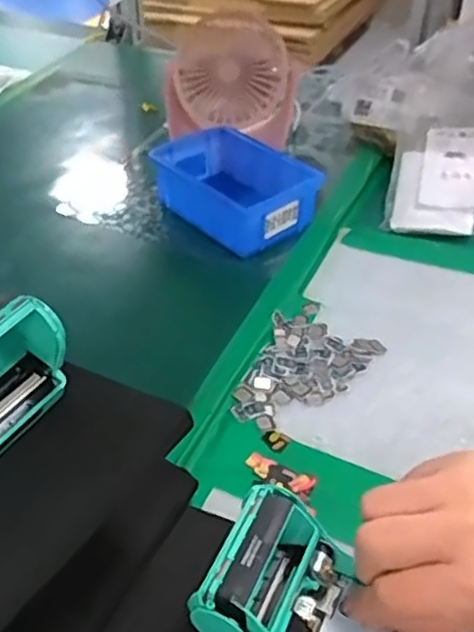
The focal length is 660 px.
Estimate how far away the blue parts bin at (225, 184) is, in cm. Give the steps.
Opposite edges: (152, 149), (306, 226)
Real size ≈ 16.4 cm
Size in pixels = sqrt((306 - 152)^2 + (226 - 149)^2) = 172 px
Depth = focal length * real size / size in pixels = 660 * 16.4 / 172 = 62.9 cm
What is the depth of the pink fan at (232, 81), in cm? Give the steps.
Opposite edges: (241, 12), (241, 132)
Real size ≈ 12.2 cm
Size in pixels = 132 - 12 = 120 px
Depth = focal length * real size / size in pixels = 660 * 12.2 / 120 = 67.1 cm
